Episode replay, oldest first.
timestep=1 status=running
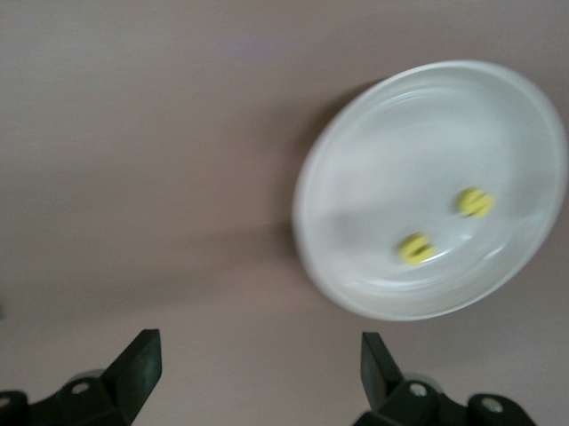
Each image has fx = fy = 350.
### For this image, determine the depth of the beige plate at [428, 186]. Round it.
0.26 metres

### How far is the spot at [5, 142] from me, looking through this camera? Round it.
0.23 metres

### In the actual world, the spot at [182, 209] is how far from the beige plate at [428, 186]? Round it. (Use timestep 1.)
0.19 metres

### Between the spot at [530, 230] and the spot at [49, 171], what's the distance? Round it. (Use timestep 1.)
0.36 metres

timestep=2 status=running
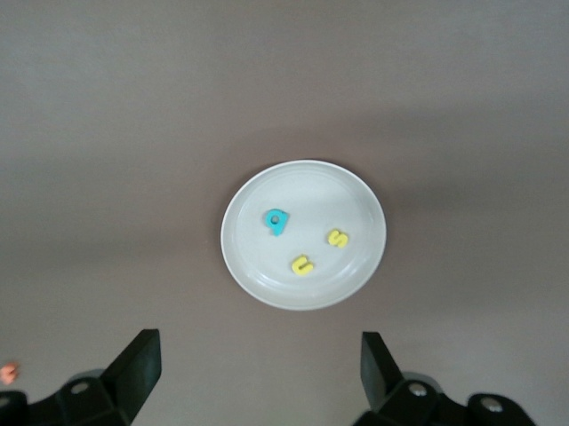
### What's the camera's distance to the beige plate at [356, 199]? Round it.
0.41 metres

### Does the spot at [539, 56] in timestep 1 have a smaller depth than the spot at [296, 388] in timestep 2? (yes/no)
yes

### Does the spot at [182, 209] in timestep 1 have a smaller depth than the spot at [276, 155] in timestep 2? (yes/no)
yes

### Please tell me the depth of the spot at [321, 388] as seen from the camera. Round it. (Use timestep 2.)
0.53 metres

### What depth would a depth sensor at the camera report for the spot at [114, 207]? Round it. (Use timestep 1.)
0.25 metres

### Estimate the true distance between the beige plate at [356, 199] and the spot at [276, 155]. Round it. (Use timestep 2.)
0.11 metres

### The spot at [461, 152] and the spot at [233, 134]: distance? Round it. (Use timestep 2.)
0.27 metres

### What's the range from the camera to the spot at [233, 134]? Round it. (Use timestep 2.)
0.39 metres

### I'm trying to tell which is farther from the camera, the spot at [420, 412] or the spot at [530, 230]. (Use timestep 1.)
the spot at [530, 230]

